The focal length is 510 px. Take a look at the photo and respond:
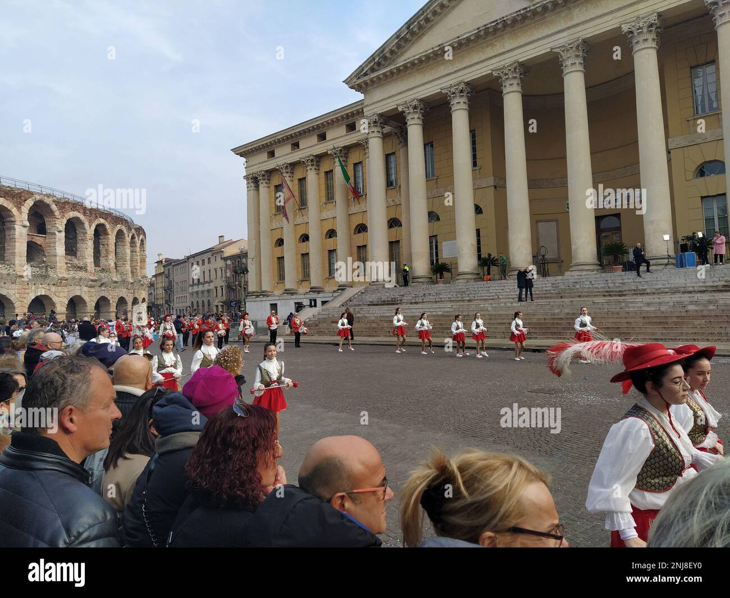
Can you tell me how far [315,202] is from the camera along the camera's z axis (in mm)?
42062

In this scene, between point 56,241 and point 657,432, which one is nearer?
point 657,432

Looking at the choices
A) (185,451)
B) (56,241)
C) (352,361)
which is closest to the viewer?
(185,451)

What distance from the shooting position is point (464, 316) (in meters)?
23.9

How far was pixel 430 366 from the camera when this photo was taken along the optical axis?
15172 mm

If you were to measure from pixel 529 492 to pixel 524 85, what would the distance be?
36.1 metres

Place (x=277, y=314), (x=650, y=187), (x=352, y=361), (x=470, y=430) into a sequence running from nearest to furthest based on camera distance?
(x=470, y=430), (x=352, y=361), (x=650, y=187), (x=277, y=314)

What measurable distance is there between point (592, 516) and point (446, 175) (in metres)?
33.0

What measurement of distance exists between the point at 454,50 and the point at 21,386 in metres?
30.8

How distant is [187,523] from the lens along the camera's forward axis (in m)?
2.06

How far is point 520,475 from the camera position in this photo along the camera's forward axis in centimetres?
173

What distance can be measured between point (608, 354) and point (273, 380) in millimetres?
5189

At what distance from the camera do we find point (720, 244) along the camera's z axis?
2219cm

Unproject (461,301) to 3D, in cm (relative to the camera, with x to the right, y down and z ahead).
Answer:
(499, 14, 2648)

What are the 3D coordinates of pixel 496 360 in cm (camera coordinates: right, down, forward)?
(409, 192, 1595)

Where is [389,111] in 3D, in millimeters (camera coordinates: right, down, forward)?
(1628, -12498, 34250)

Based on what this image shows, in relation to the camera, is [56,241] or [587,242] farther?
[56,241]

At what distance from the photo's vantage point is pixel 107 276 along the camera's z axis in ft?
193

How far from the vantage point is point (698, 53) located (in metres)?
26.3

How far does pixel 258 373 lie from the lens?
305 inches

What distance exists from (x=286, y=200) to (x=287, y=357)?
26.4 metres

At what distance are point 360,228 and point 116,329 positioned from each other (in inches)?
826

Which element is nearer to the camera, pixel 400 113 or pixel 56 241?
pixel 400 113
